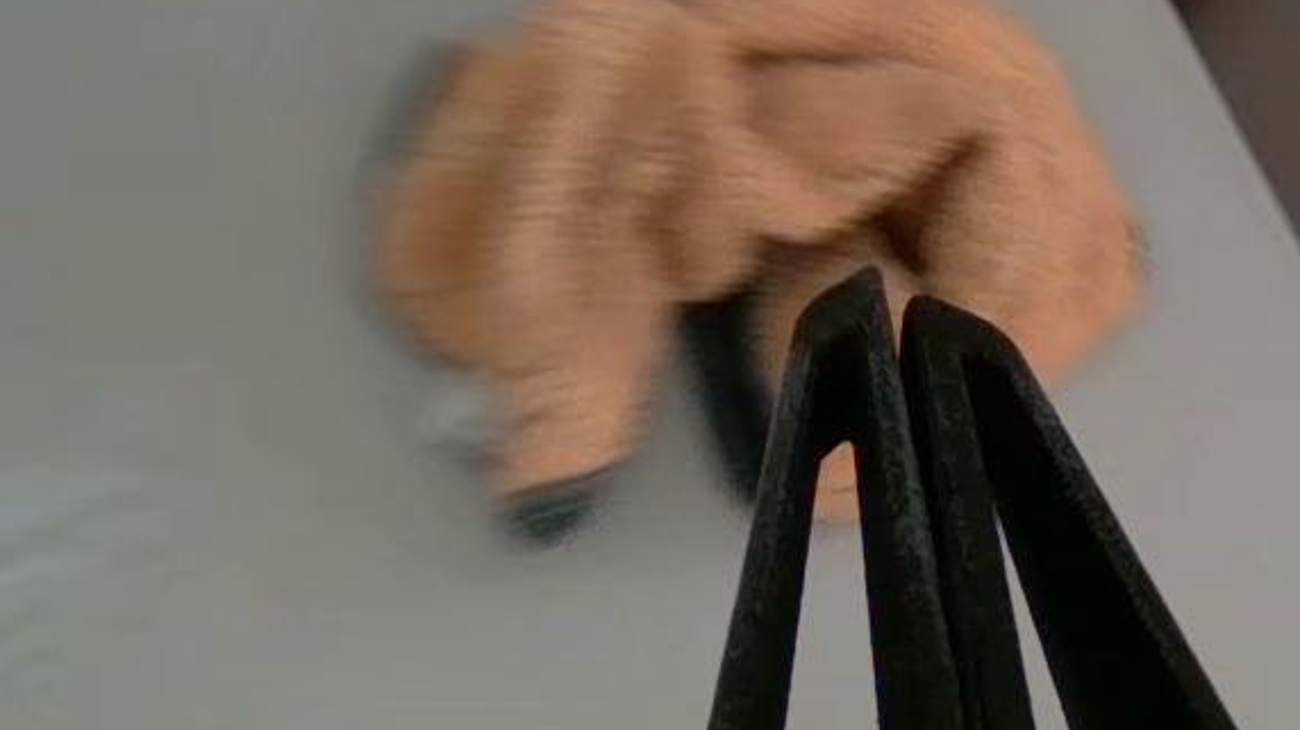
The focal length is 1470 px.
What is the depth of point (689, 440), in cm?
31.0
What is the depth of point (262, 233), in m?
0.305
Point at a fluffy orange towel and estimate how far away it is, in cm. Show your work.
Pixel: (760, 123)
Edges: (380, 279), (1073, 108)
Size in the image = √((1073 − 380)² + (279 − 108)²) = 714 px
Real size ≈ 14.9 cm
Depth = focal length × real size / size in the image = 1470 × 14.9 / 714 = 30.7 cm
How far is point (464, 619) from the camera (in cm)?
28.6
